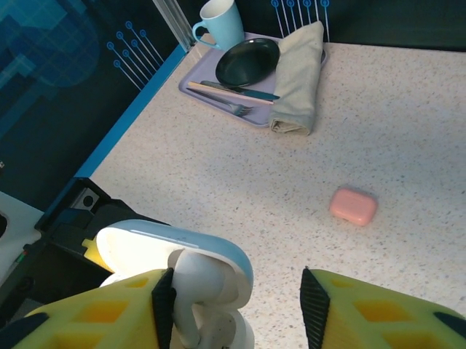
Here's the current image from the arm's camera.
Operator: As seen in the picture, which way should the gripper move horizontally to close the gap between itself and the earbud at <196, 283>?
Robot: left
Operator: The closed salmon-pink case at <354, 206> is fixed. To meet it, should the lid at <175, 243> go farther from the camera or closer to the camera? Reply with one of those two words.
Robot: farther
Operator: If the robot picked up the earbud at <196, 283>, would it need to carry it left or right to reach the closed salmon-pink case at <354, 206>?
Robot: right
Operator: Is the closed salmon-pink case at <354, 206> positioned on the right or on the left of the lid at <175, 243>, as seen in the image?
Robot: right
